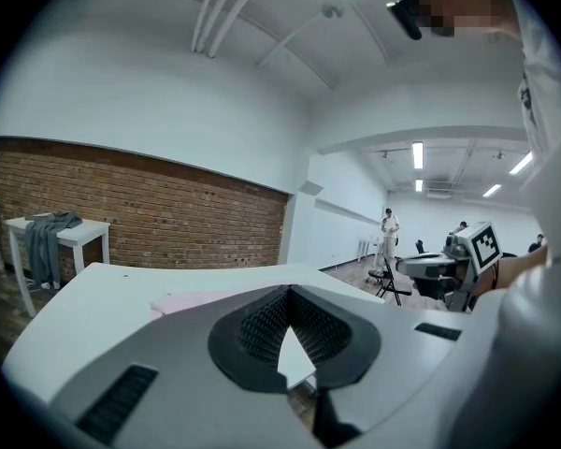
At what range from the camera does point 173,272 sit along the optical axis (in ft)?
1.795

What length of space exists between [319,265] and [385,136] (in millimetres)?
2646

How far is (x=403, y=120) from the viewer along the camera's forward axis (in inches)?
37.34

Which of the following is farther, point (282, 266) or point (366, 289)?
point (366, 289)

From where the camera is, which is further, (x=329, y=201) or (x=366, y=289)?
(x=329, y=201)

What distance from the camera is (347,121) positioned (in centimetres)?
146.3

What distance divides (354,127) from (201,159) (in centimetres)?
180.8

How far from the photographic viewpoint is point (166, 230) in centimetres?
124.6

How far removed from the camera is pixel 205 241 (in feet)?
4.988

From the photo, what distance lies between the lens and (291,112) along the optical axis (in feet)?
5.807

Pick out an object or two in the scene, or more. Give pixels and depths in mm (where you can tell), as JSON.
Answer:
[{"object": "small white side table", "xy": [93, 228]}, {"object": "grey cloth", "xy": [47, 244]}, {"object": "red brick wall", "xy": [156, 215], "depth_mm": 1158}]

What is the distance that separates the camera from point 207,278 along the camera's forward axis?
0.591 m

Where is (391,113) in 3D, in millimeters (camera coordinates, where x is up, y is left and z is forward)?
(1222, -1219, 1036)

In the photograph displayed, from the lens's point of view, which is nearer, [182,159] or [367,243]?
[182,159]

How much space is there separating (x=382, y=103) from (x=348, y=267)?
3.735 meters

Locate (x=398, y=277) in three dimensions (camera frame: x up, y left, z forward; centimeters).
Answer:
(-133.2, -286.2, 271.2)

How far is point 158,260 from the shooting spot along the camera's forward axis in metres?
1.222

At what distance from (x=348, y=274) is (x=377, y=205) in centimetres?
333.7
